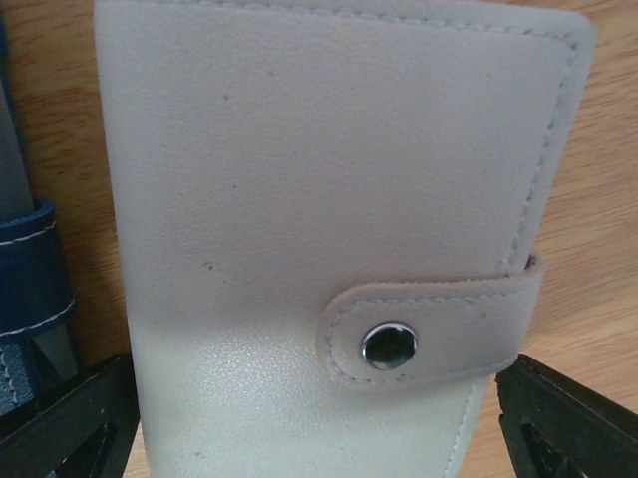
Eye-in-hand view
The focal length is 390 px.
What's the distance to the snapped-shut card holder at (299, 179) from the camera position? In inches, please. I'd say 2.2 inches.
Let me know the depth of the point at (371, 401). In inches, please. Around 2.9 inches.
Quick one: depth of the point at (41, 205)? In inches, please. I'd estimate 2.8 inches.
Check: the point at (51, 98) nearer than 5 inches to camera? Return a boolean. True
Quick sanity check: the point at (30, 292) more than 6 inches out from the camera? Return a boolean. False
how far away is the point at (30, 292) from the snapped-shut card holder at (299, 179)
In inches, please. Looks like 2.0 inches.
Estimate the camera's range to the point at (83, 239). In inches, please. About 3.2 inches from the camera.
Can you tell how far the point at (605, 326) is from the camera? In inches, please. The depth is 3.9 inches.
